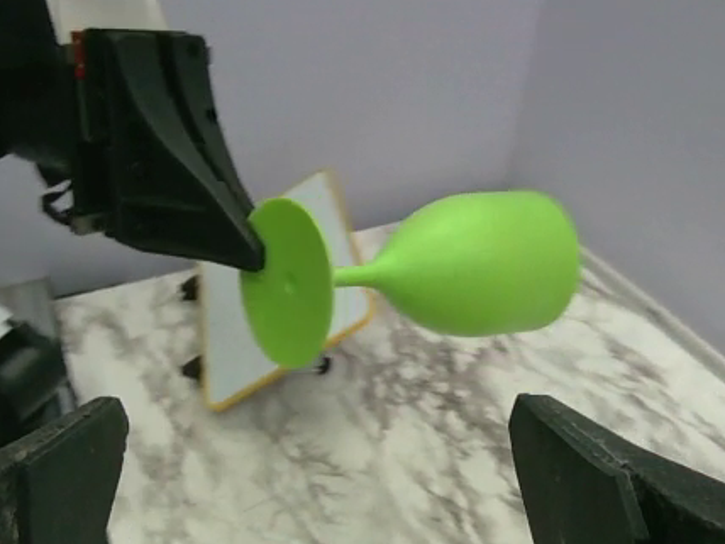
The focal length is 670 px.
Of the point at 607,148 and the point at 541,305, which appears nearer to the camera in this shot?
the point at 541,305

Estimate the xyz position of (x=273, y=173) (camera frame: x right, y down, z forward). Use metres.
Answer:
(-0.125, -0.136, 0.945)

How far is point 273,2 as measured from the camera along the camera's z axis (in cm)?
81.9

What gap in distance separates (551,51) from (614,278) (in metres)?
0.343

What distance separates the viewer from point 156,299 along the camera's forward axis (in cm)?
86.1

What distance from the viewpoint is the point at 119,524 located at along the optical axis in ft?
1.956

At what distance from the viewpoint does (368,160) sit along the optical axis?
1.009m

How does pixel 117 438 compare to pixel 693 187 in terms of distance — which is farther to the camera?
pixel 693 187

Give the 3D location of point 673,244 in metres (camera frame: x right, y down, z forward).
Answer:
(0.403, -0.034, 0.874)

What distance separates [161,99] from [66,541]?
24.2 cm

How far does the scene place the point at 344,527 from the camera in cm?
60.7

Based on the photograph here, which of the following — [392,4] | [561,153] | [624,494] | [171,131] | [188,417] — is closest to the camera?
[624,494]

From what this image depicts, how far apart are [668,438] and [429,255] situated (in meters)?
0.529

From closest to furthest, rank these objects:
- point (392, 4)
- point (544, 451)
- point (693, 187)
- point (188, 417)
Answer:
point (544, 451) → point (188, 417) → point (693, 187) → point (392, 4)

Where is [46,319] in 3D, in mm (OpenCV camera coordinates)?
(-390, 59, 810)

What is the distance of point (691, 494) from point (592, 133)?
94.4 centimetres

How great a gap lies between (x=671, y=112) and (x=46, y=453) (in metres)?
0.874

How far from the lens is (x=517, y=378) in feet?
2.556

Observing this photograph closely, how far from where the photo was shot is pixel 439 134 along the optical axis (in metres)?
1.047

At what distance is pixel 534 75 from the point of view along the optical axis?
3.422 feet

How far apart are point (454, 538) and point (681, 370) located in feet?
1.261

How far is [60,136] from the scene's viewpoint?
0.321 m

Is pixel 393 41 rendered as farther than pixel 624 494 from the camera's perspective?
Yes
